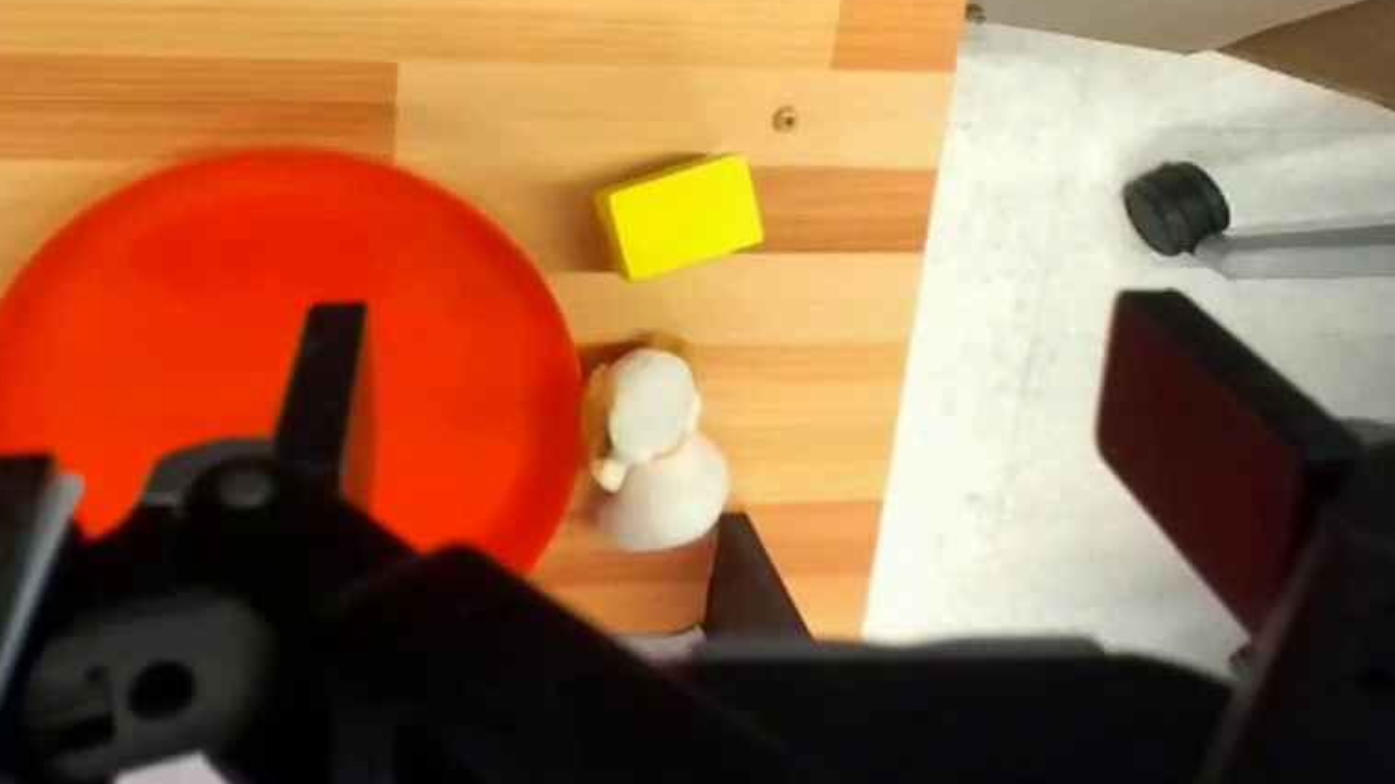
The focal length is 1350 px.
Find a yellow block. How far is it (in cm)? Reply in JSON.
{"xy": [683, 216], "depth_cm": 40.8}
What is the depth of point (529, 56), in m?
0.405
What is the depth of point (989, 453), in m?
1.140
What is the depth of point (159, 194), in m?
0.392
